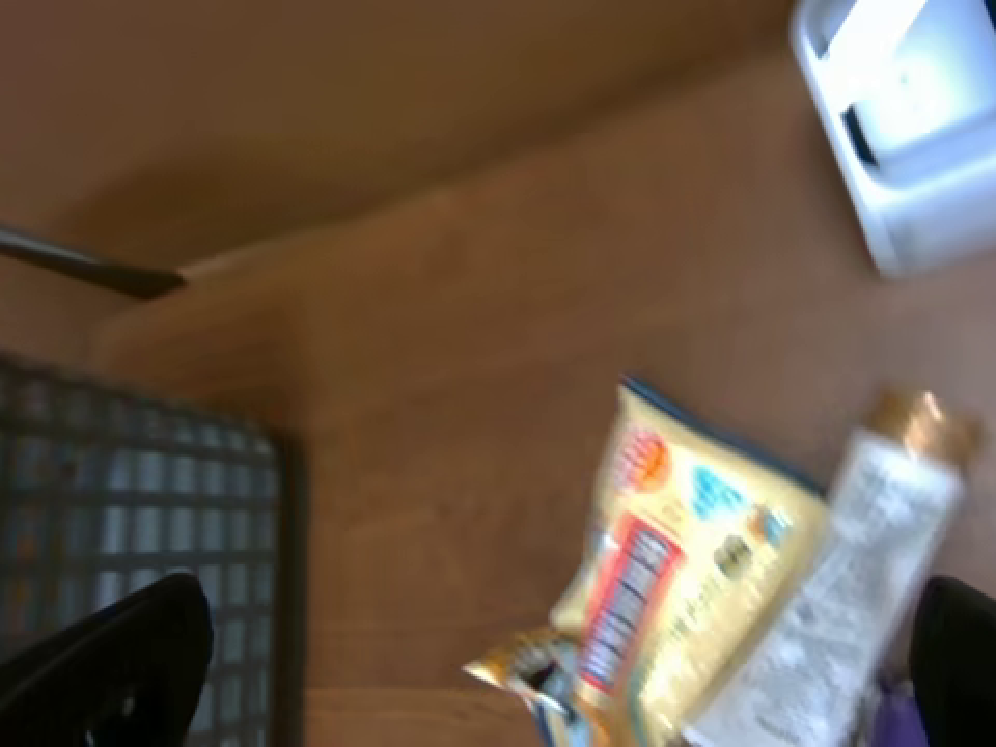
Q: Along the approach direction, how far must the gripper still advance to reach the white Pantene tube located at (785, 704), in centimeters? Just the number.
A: 14.8
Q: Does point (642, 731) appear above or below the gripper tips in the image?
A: Below
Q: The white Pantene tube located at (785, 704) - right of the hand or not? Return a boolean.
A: True
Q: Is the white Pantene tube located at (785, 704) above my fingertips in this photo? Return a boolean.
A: False
